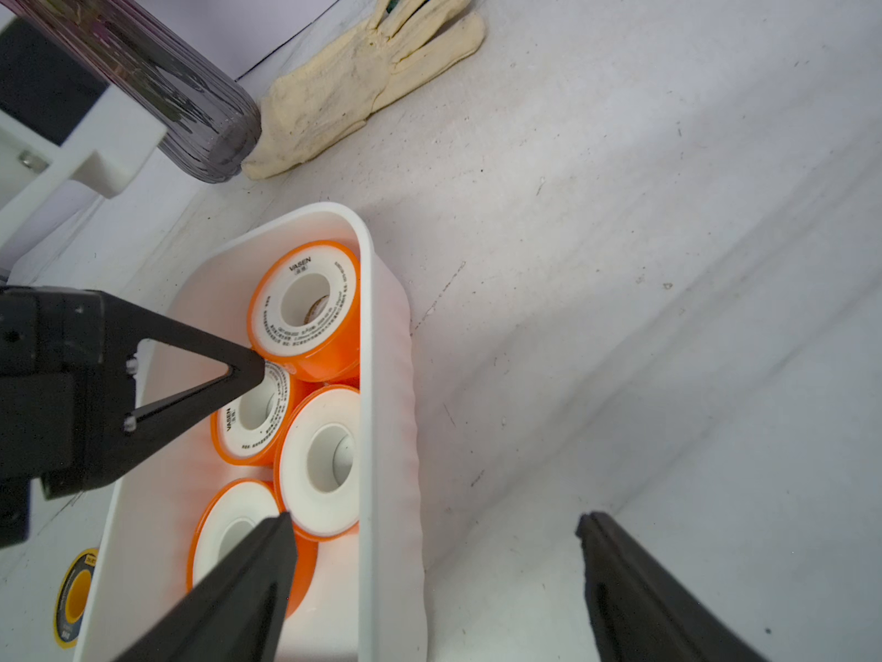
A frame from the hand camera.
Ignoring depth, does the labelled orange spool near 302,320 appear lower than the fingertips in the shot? no
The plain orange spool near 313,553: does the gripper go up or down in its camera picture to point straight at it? down
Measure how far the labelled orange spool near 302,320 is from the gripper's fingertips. roughly 14.4 cm
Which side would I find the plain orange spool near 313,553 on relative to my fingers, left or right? left
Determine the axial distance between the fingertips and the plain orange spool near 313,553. roughly 6.7 cm
